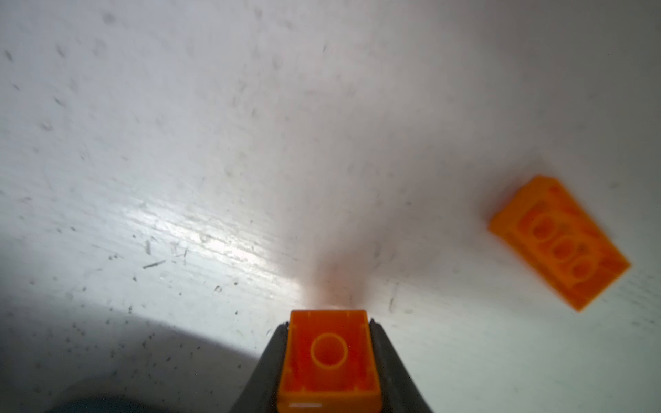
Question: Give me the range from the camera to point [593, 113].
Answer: 10.4 centimetres, roughly.

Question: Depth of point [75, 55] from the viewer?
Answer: I'd say 8.8 centimetres.

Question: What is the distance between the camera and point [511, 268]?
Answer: It's 12.3 centimetres away.

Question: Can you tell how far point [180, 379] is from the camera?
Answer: 12.9 centimetres.

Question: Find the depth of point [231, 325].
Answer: About 12.2 centimetres.

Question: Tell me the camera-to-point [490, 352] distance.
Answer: The depth is 13.7 centimetres.

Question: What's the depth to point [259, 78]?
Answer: Somewhere near 9.3 centimetres.

